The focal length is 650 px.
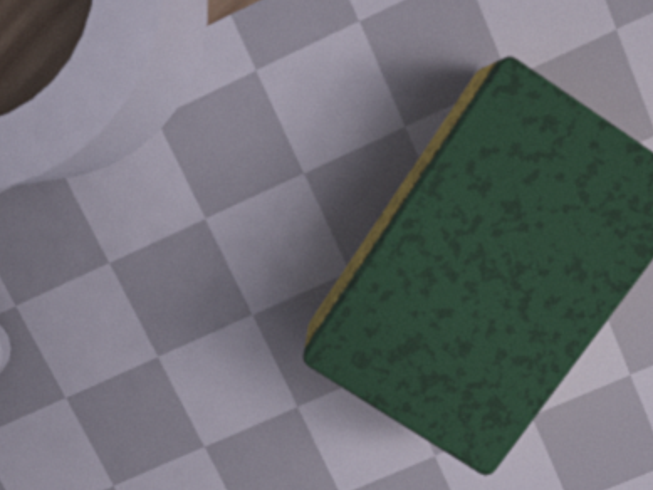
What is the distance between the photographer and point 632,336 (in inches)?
8.25

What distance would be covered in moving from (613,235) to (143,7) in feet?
0.430

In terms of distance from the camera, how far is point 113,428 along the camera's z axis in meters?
0.219

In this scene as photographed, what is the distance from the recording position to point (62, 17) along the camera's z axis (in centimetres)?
19.7

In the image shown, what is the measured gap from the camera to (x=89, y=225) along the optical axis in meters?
0.208

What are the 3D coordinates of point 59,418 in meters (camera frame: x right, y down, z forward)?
(-0.089, 0.058, 0.219)

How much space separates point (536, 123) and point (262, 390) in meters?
0.119

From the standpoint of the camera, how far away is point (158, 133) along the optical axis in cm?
20.2

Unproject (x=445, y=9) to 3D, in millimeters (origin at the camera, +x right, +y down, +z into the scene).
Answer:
(36, -70, 194)

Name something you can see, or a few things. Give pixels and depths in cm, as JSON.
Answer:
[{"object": "sponge", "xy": [496, 264], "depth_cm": 17.5}]

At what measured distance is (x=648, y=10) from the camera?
19.3cm

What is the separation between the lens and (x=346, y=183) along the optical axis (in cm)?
20.4

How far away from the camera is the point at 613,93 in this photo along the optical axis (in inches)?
7.76

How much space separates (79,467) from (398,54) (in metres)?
0.171
